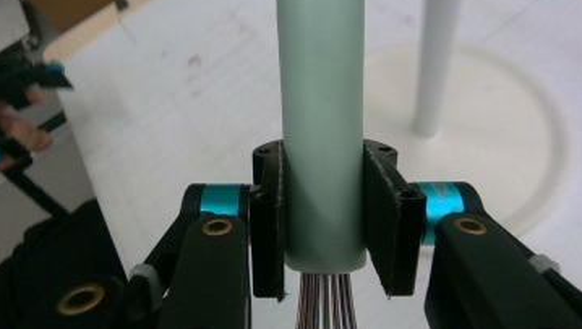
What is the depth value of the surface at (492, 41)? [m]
0.34 meters, roughly.
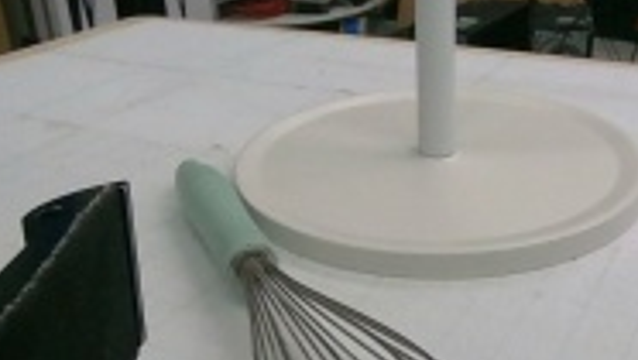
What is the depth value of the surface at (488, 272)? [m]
0.29 meters, roughly.
